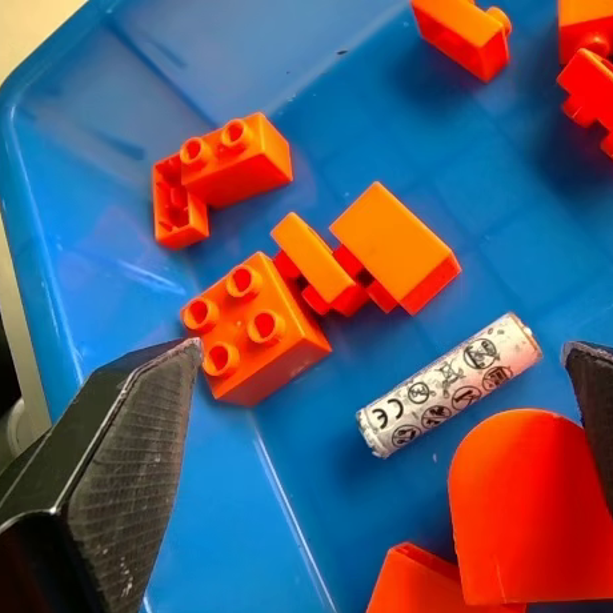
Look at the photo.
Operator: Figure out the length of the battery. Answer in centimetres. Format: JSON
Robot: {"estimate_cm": 4.8}
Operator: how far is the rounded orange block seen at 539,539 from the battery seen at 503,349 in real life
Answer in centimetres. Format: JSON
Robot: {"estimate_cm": 4.7}
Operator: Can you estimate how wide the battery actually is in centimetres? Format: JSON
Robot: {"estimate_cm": 1.4}
